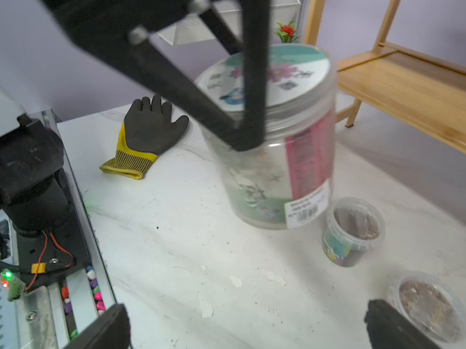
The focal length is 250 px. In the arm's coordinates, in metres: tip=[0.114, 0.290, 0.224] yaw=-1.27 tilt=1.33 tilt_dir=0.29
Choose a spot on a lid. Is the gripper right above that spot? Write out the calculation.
Lid: pixel (299, 80)
Where the gripper would land: below the picture
Offset right in the picture ~ 0.022 m
Offset up in the picture ~ 0.082 m
Picture right, in the arm's axes = (cos(yaw), sin(yaw)) = (cos(-1.27), sin(-1.27)) = (0.296, -0.955)
Picture up, in the arm's axes = (-sin(yaw), cos(yaw)) = (0.955, 0.296)
Move = offset right * picture right + offset up * picture up = 0.022 * (0.296, -0.955) + 0.082 * (0.955, 0.296) = (0.085, 0.003) m
Goal = tip + move = (0.114, 0.290) + (0.085, 0.003) = (0.199, 0.293) m
Distance to move = sqrt(0.085**2 + 0.003**2) = 0.085 m
Lined up (within 0.02 m)? 0.085 >= 0.02, so no
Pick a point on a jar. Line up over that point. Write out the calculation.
Jar: pixel (276, 180)
Where the gripper would land: below the picture
Offset right in the picture ~ 0.015 m
Offset up in the picture ~ 0.063 m
Picture right, in the arm's axes = (cos(yaw), sin(yaw)) = (cos(-1.27), sin(-1.27)) = (0.296, -0.955)
Picture up, in the arm's axes = (-sin(yaw), cos(yaw)) = (0.955, 0.296)
Move = offset right * picture right + offset up * picture up = 0.015 * (0.296, -0.955) + 0.063 * (0.955, 0.296) = (0.065, 0.004) m
Goal = tip + move = (0.114, 0.290) + (0.065, 0.004) = (0.179, 0.294) m
Distance to move = sqrt(0.065**2 + 0.004**2) = 0.065 m
Lined up already (within 0.02 m)? 0.065 >= 0.02, so no
